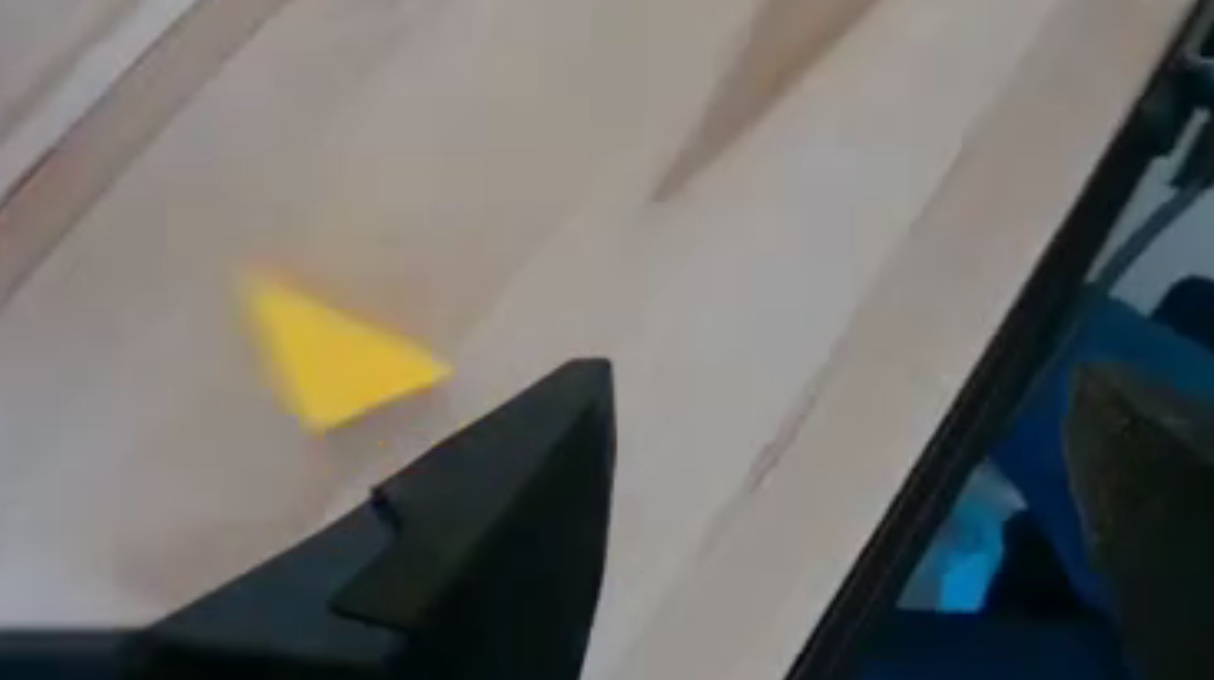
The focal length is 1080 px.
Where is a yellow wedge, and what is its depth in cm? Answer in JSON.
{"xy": [336, 349], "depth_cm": 20.1}
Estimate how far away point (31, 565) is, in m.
0.202
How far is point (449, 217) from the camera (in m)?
0.241
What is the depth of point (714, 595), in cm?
28.8
